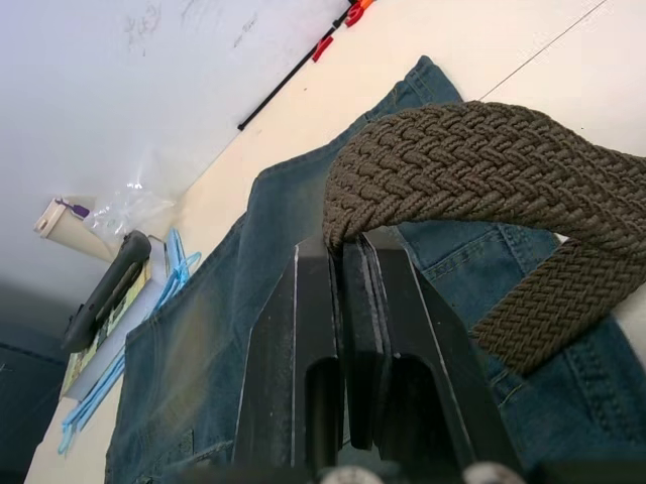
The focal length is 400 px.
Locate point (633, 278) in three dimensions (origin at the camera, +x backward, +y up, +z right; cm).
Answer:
(-14.0, -1.5, 11.2)

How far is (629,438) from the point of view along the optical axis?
128 millimetres

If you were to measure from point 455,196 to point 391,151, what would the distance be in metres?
0.015

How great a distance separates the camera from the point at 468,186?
0.076m

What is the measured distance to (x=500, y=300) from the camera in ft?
0.586

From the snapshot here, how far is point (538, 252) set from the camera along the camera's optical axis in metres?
0.178

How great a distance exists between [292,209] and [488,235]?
21.2cm

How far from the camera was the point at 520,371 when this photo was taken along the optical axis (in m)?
0.154

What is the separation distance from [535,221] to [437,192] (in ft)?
0.072

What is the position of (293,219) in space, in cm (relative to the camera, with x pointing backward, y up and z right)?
(-37.6, 1.8, -2.8)

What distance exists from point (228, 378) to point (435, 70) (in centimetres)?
30.8

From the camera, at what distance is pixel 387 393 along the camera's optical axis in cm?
6.2

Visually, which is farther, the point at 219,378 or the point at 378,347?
the point at 219,378

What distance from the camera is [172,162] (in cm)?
73.6

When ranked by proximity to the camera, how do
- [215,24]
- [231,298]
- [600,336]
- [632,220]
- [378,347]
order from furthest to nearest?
[215,24] > [231,298] > [600,336] > [632,220] > [378,347]

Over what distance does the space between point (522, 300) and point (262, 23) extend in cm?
60.7

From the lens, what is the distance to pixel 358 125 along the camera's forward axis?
0.375 m

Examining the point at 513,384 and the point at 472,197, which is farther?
the point at 513,384

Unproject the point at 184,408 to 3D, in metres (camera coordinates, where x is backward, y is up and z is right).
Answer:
(-0.367, -0.160, -0.129)

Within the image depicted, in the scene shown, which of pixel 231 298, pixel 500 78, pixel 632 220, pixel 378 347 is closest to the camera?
pixel 378 347

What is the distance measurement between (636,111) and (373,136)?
6.70 inches

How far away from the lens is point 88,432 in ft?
1.726

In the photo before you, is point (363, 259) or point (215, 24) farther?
point (215, 24)
